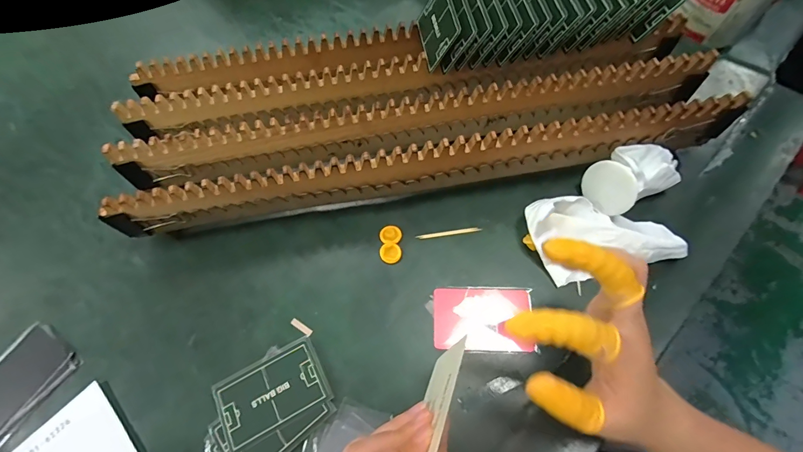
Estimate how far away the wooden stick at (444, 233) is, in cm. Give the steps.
Endpoints: (416, 238), (481, 228)
Physical size: about 6.6 cm
Size in the image = sqrt((481 - 416)^2 + (238 - 228)^2) = 66 px
Focal length: about 360 px
Depth = focal length * physical size / size in the image = 360 * 6.6 / 66 = 36.0 cm
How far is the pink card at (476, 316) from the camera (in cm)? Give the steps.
Endpoints: (432, 308), (532, 308)
Physical size: about 8.8 cm
Size in the image = 532 - 432 = 100 px
Depth = focal length * physical size / size in the image = 360 * 8.8 / 100 = 31.7 cm
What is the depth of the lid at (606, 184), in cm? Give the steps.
Endpoints: (580, 188), (639, 188)
Physical size: about 5.6 cm
Size in the image = 639 - 580 = 59 px
Depth = focal length * physical size / size in the image = 360 * 5.6 / 59 = 34.2 cm
